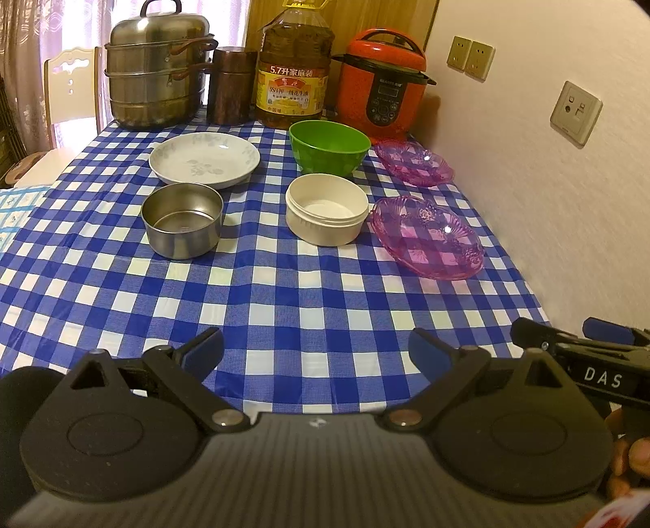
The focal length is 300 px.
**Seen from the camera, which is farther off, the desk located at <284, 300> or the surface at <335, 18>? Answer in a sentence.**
The surface at <335, 18> lies farther out.

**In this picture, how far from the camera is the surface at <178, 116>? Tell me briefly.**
62.2 centimeters, roughly.

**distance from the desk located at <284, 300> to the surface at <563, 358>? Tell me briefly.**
Just about 28.1 centimeters.

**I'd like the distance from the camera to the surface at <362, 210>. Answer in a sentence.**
It's 43.8 centimeters away.

